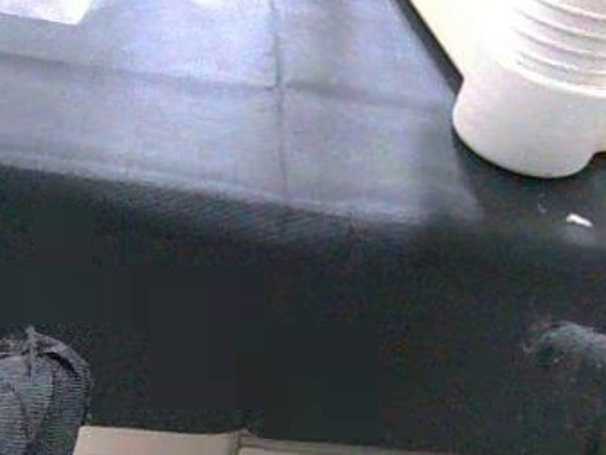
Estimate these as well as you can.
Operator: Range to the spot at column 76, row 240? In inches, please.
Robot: 8.9 in
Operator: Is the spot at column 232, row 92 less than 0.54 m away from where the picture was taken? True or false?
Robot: true
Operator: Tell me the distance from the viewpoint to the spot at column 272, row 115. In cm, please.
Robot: 27.0 cm
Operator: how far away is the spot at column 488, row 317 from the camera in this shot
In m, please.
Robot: 0.240 m
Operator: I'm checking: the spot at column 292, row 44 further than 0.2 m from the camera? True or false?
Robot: true
